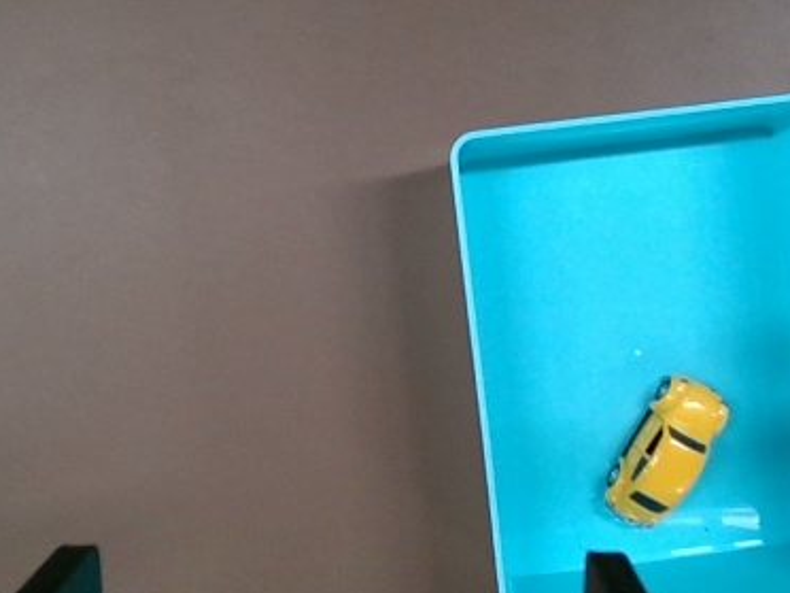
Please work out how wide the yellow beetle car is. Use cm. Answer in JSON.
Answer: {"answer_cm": 4.8}
